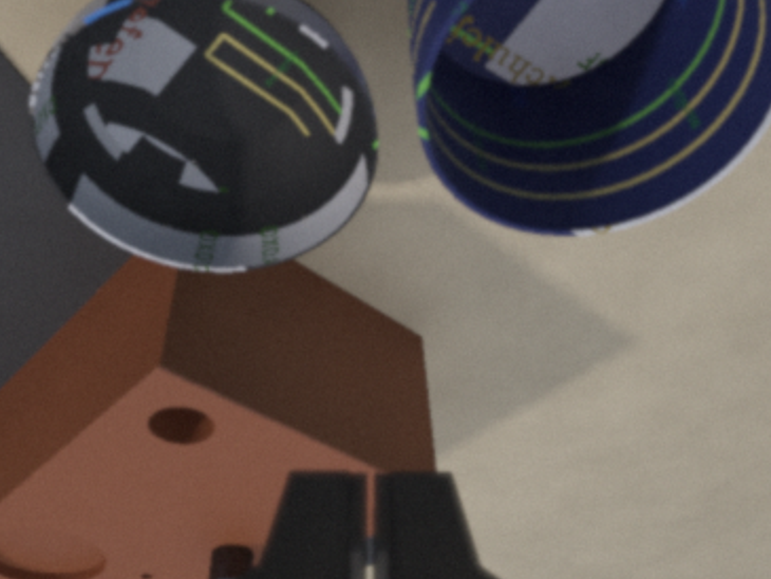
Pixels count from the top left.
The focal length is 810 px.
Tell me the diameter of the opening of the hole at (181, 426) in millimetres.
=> 19 mm
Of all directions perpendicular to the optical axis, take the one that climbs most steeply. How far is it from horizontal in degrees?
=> 47°
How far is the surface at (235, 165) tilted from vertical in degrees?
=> 49°
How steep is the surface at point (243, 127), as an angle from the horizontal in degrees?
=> 1°
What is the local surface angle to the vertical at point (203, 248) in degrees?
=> 5°
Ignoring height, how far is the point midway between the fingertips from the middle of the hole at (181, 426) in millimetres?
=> 104 mm
